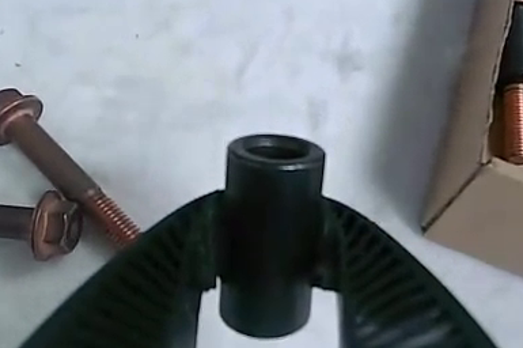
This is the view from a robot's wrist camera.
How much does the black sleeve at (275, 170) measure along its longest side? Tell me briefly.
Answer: Approximately 42 mm.
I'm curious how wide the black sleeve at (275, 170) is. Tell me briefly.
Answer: 21 mm
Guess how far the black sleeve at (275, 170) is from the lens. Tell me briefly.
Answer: Roughly 116 mm.
